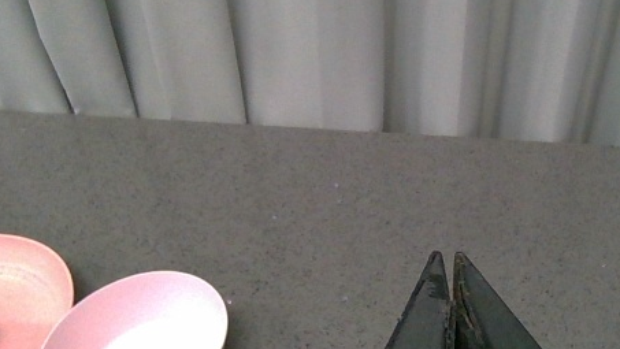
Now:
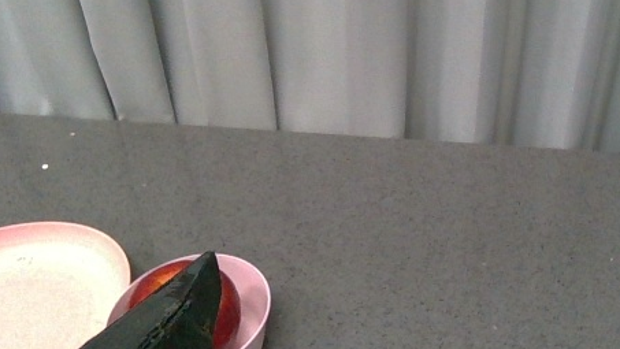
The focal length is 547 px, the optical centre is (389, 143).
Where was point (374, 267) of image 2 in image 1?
[347, 278]
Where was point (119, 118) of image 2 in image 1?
[75, 112]
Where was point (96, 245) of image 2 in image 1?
[37, 260]
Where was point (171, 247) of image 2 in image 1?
[125, 258]
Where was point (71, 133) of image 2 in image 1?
[22, 129]
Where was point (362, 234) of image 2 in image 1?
[334, 241]
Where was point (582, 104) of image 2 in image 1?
[571, 94]
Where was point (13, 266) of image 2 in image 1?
out of view
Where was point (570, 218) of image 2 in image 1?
[559, 219]
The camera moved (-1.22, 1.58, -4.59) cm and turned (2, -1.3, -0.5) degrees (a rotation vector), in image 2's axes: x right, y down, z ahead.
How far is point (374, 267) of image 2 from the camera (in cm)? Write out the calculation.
In image 1: (347, 278)
Lens distortion: small
Without the rotation = (347, 278) rotated by (-2, 1.3, 0.5) degrees = (358, 298)
Disparity in y = 298 - 267 = 31 px
Pixels from centre = 298 - 143 = 155 px
Depth = (focal length × move down - pixels from centre × move ahead) / disparity = (547 × 1.58 - 155 × (-4.59)) / 31 = (864.26 - (-711.45)) / 31 = 1575.71 / 31 = 50.8 cm
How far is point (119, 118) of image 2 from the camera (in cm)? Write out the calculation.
In image 1: (75, 112)
Lens distortion: small
Without the rotation = (75, 112) rotated by (-2, 1.3, 0.5) degrees = (92, 129)
Disparity in x = 92 - 119 = -27 px
Pixels from centre = 92 - 389 = -297 px
Depth = (focal length × move right - pixels from centre × move ahead) / disparity = (547 × (-1.22) - (-297) × (-4.59)) / (-27) = (-667.34 - 1363.23) / (-27) = -2030.57 / (-27) = 75.2 cm
